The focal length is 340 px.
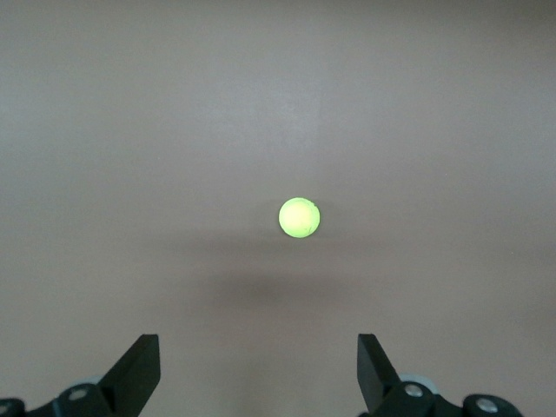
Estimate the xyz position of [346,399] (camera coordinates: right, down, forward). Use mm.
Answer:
(122, 348, 623)

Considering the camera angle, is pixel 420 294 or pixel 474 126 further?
pixel 420 294

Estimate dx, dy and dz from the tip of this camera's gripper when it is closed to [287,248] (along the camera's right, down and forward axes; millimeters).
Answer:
(23, 1, 420)

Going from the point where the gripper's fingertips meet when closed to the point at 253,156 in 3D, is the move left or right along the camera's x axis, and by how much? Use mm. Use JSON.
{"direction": "left", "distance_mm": 35}

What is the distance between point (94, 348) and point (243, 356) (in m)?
0.273

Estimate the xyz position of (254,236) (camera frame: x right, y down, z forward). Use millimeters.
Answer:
(-44, 42, 581)

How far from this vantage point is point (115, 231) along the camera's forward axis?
22.74 inches

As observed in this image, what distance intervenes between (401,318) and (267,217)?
0.987 feet

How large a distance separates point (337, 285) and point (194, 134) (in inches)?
14.03

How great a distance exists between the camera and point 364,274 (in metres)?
0.590

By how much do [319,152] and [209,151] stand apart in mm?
182

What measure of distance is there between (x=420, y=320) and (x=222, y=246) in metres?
0.375

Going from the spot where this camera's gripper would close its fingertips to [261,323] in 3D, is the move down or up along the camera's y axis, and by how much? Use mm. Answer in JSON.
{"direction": "down", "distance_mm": 137}

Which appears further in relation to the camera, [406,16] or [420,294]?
[420,294]

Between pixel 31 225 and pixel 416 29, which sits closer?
pixel 416 29

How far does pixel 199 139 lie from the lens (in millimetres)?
557

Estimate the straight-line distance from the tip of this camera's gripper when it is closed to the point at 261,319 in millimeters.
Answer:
455

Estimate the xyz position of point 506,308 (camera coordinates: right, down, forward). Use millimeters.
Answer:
(403, 173, 597)

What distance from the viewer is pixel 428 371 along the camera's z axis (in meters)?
0.610

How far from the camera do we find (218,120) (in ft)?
1.814

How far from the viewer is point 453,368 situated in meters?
0.610

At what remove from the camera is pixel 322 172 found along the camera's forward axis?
1.857 ft

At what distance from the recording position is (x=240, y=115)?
552 mm

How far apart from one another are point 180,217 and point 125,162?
129mm

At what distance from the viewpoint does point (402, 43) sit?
1.758ft
